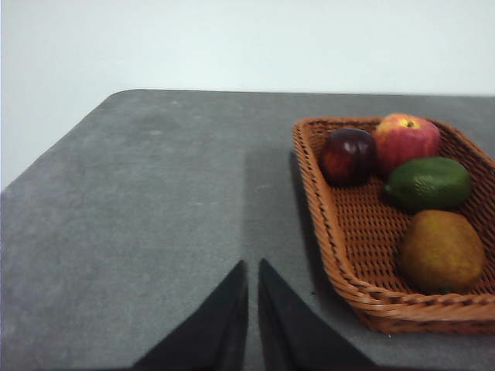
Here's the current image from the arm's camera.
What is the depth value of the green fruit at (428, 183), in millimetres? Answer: 338 millimetres
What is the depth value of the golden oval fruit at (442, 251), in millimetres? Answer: 258 millimetres
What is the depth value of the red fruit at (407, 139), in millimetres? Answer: 376 millimetres
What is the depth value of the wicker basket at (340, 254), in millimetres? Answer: 240 millimetres
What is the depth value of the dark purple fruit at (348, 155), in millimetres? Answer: 377 millimetres
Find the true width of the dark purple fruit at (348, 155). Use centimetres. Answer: 5.9 centimetres
